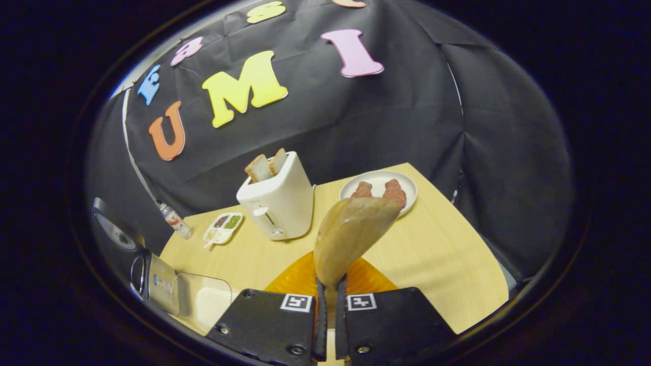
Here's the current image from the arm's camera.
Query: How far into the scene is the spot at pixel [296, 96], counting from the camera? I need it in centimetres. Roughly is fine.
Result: Close to 48 centimetres.
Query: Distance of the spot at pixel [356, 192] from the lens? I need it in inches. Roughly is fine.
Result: Approximately 17 inches.
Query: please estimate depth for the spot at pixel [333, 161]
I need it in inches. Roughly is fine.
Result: Depth: 24 inches.
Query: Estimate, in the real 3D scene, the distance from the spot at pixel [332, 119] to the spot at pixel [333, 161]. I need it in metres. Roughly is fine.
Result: Around 0.18 metres, point to point.
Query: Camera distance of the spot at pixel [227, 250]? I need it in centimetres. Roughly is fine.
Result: Looks like 37 centimetres.
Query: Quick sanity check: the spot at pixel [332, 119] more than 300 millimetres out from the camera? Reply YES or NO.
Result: YES
